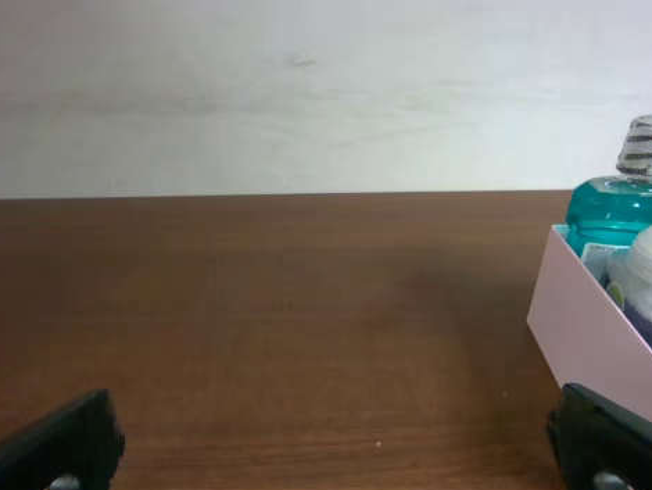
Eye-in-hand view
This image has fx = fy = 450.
How far do I need to slide sideways to line up with the mouthwash bottle at pixel <620, 201>? Roughly is fine.
Right: 18 centimetres
If the hand keeps moving straight where it points, how far until the fingertips are level with the mouthwash bottle at pixel <620, 201>? Roughly is fine.
Around 20 centimetres
